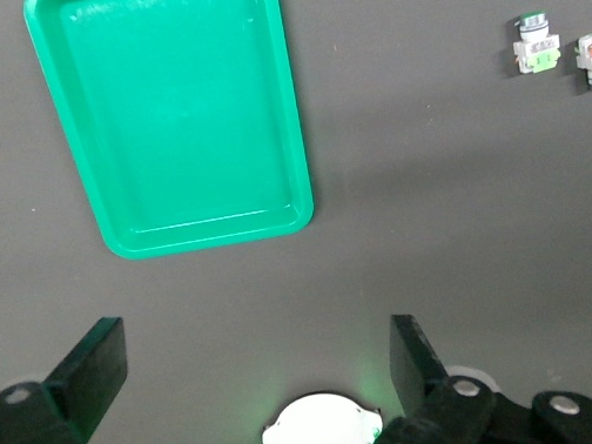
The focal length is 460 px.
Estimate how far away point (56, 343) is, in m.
0.65
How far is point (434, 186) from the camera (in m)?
0.58
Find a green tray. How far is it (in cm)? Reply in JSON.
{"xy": [162, 51], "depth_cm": 51.2}
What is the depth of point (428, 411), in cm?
9.6
